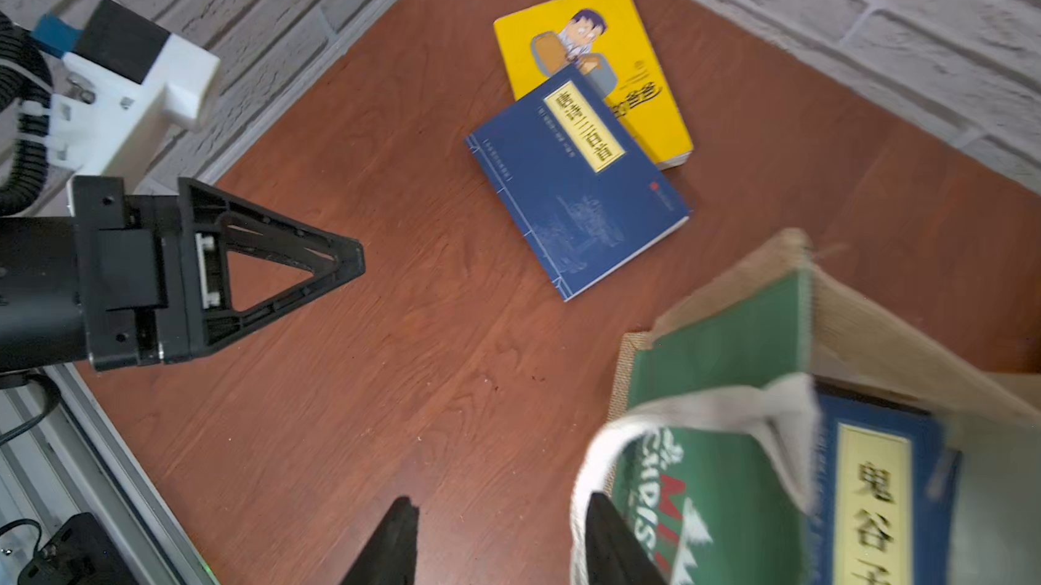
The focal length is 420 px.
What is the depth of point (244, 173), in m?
0.44
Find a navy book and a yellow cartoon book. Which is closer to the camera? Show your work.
Navy book: pixel (575, 189), depth ≈ 38.3 cm
Yellow cartoon book: pixel (598, 50), depth ≈ 42.9 cm
Comparison: 38.3 < 42.9
Closer to the camera: navy book
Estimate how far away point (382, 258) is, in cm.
40.2
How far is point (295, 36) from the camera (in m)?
0.48
